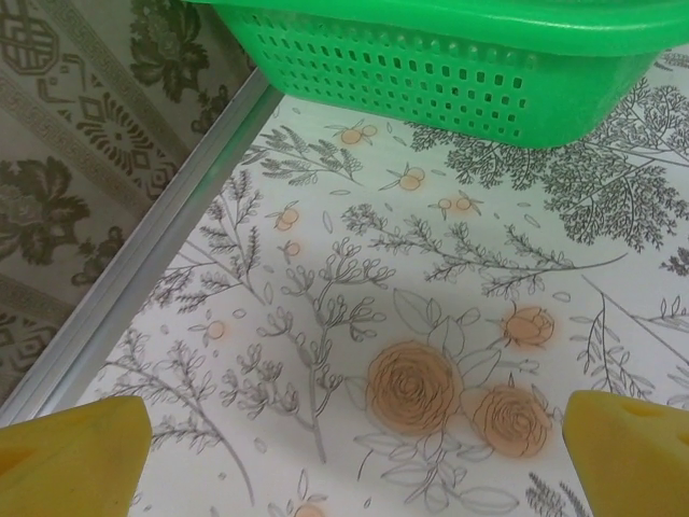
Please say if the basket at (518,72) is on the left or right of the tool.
Right
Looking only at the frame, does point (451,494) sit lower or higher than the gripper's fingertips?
Lower
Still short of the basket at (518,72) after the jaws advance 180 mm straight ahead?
No
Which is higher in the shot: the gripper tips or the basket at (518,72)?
The basket at (518,72)
